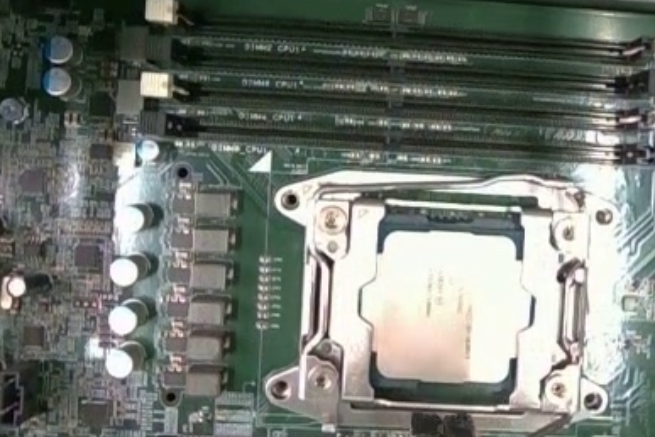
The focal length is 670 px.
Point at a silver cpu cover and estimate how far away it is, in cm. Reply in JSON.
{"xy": [449, 280], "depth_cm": 19.2}
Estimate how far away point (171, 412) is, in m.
0.196
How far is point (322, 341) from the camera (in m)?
0.195
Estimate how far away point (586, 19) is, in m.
0.202
